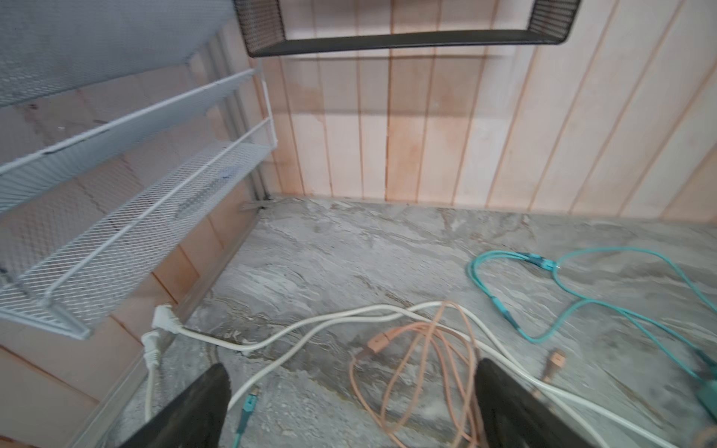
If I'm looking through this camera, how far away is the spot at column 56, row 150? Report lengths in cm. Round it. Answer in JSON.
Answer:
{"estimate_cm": 15}
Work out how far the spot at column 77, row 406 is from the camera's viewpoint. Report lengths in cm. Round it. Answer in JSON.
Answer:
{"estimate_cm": 29}
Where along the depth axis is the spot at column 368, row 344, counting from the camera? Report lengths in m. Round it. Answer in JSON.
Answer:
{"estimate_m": 0.28}
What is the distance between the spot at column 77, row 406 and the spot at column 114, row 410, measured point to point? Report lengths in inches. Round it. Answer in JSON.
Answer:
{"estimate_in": 2}
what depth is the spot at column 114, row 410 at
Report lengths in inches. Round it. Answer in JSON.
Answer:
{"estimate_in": 11}
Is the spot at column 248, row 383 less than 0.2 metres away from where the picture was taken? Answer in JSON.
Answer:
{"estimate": false}
